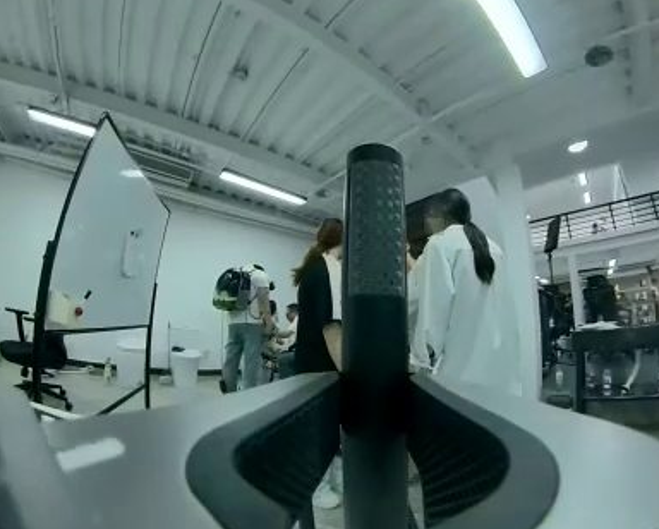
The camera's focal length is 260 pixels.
i need the depth for the surface at [230, 227] approx. 4.22 m
The surface at [462, 234] — depth? approx. 0.95 m
Can you tell how far the surface at [524, 146] is from the camera? approx. 2.00 m
